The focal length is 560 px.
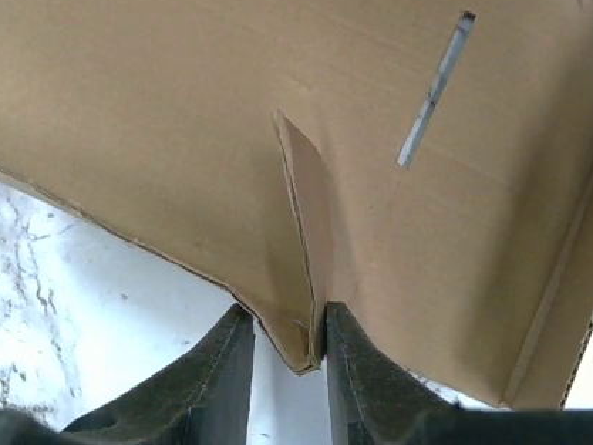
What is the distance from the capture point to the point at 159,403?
82 mm

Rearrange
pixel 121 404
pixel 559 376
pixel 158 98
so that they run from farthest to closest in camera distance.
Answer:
pixel 158 98
pixel 559 376
pixel 121 404

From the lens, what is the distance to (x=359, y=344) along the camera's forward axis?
0.357 feet

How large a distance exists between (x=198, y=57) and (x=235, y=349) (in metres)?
0.115

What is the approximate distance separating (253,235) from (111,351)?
0.058 meters

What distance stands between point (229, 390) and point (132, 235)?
0.299ft

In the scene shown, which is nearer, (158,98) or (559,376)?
(559,376)

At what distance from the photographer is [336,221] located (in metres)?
0.187

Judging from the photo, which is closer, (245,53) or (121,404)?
(121,404)

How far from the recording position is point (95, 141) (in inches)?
7.27

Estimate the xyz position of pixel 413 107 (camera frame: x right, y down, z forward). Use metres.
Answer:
(0.040, -0.040, 0.192)

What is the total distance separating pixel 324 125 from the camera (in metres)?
0.190

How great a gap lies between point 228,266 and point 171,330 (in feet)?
0.088

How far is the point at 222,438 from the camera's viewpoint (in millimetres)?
96

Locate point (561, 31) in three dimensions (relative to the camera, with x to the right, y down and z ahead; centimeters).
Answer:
(9.5, -6.8, 19.8)

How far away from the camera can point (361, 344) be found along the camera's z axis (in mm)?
109

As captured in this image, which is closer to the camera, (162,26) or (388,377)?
(388,377)

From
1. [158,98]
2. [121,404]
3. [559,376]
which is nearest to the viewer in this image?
[121,404]

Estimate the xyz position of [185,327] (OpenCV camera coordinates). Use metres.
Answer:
(-0.035, 0.033, 0.177)

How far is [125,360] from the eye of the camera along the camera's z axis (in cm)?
17.4

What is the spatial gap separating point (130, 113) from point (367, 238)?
8.9 cm

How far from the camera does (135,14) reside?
0.191 metres

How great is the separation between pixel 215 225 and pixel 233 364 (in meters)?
0.081
